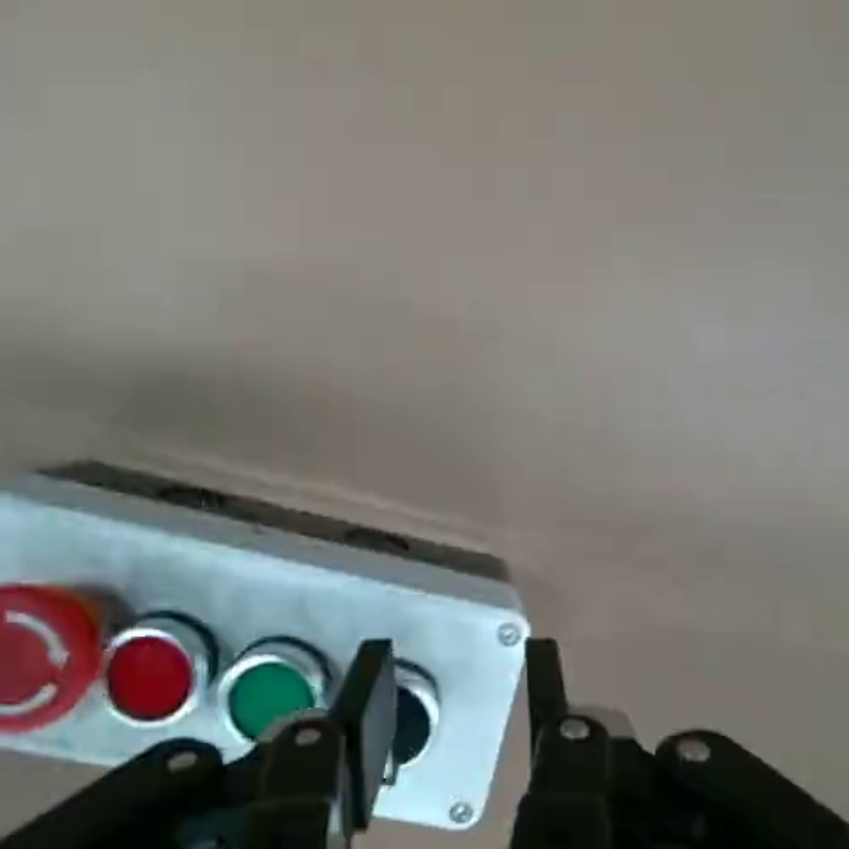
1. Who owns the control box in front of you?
I can't tell who owns it from the photo.
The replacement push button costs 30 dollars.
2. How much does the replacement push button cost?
The replacement push button costs 30 dollars.
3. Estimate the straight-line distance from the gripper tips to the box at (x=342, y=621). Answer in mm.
approximately 55 millimeters
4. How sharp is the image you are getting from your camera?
Somewhat blurry and low in detail.
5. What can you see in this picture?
A light grey control box with several round buttons, including red and green ones, rests on a plain beige-grey surface near two black gripper fingers.
